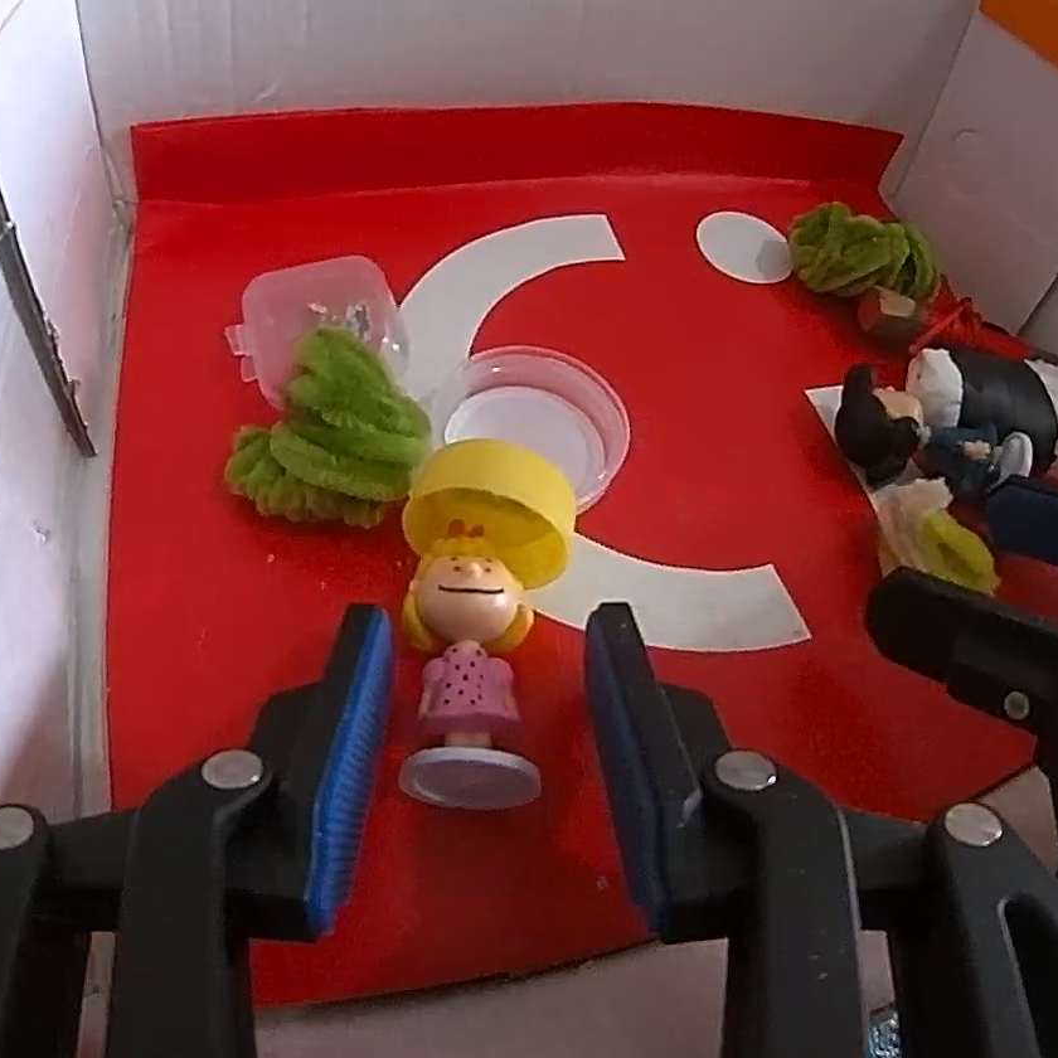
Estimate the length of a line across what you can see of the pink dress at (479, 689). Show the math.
Physical size ~ 1.4 cm
Endpoints: (423, 686), (513, 692)
Size in pixels = sqrt((513 - 423)**2 + (692 - 686)**2) = 90 px
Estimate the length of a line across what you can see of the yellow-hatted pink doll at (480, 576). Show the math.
Physical size ~ 6.0 cm
Endpoints: (453, 806), (497, 442)
Size in pixels = sqrt((497 - 453)**2 + (806 - 442)**2) = 367 px
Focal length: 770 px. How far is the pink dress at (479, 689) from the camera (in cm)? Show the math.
Depth = focal length * physical size / size in pixels = 770 * 1.4 / 90 = 12.0 cm
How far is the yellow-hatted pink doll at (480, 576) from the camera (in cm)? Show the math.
Depth = focal length * physical size / size in pixels = 770 * 6.0 / 367 = 12.6 cm
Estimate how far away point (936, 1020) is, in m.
0.046
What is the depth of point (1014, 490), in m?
0.147
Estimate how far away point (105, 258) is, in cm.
17.4
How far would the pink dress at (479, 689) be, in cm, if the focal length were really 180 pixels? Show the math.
Depth = focal length * physical size / size in pixels = 180 * 1.4 / 90 = 2.8 cm
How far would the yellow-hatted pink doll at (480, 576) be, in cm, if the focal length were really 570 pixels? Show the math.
Depth = focal length * physical size / size in pixels = 570 * 6.0 / 367 = 9.3 cm
